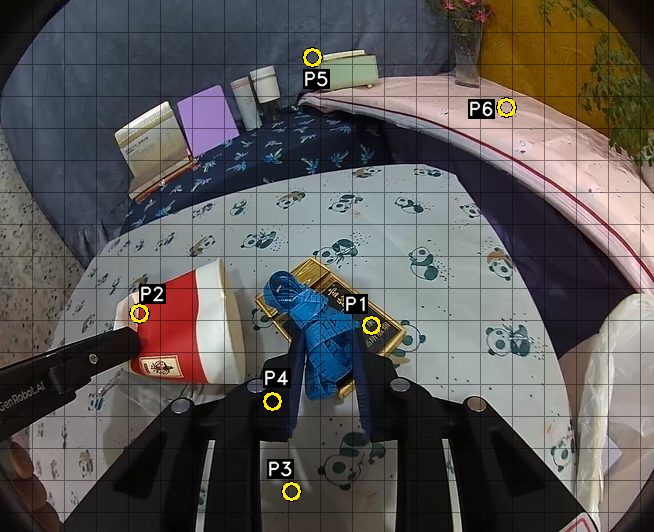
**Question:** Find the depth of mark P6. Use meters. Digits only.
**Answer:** 0.386

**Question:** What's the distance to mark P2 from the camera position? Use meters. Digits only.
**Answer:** 0.128

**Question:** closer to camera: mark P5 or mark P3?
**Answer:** mark P3

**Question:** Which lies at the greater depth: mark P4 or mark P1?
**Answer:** mark P1

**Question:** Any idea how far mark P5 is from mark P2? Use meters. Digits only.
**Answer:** 0.890

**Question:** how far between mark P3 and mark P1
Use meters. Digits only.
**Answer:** 0.110

